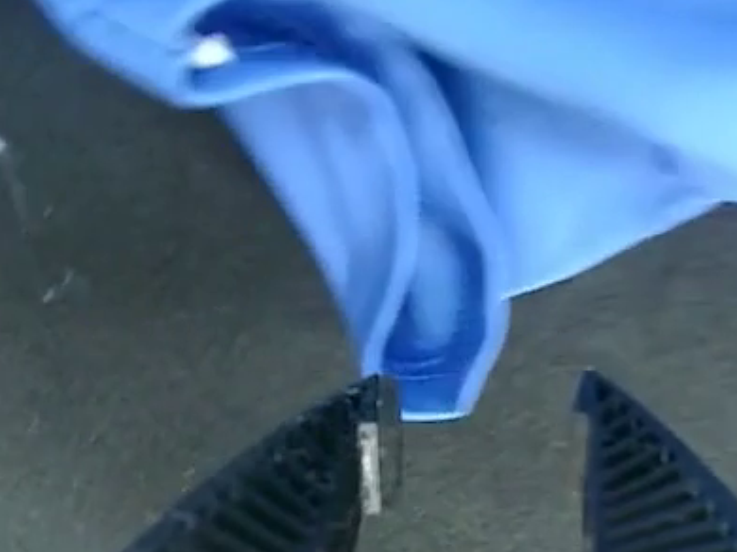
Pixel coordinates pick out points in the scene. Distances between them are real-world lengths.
The spot at (x=146, y=420) to the spot at (x=550, y=534), how far?
Approximately 4.3 in.
How far away does the spot at (x=12, y=284) sit from the point where this was shot?
Around 8.0 in.
Tell me the distance between the camera and the spot at (x=146, y=420).
Its depth is about 8.7 in.
How far is the spot at (x=564, y=507) from me, looking through this camera?
8.6 in or so.
Distance of the spot at (x=550, y=534) from the lens?
It's 8.8 in away.
Distance of the spot at (x=10, y=365) from the lens?
I'd say 8.5 in.
